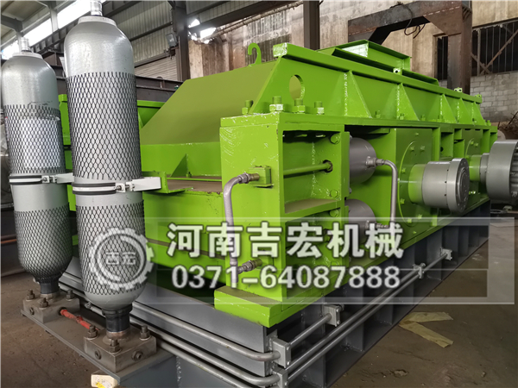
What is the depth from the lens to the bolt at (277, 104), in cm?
180.3
